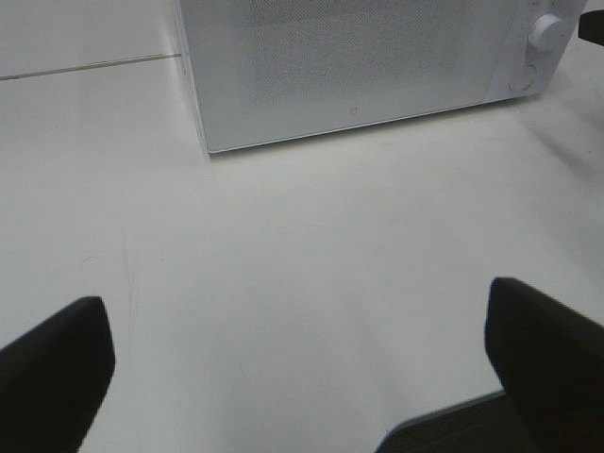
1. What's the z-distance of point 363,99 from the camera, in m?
0.517 m.
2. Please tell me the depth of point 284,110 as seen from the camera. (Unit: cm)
Close to 49.0 cm.
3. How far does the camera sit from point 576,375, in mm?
Around 88 mm.
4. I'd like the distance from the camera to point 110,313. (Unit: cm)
Close to 39.4 cm.
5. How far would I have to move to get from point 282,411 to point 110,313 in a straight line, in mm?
I'd say 166 mm.
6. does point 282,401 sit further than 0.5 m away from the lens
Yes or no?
no
